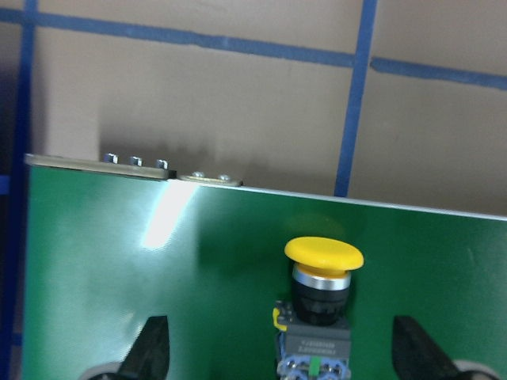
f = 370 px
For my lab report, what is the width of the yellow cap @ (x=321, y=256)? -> That'd be about 2.2 cm.
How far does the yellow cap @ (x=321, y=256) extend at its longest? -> Around 4.5 cm, longest side.
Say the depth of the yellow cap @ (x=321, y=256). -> 20.7 cm.
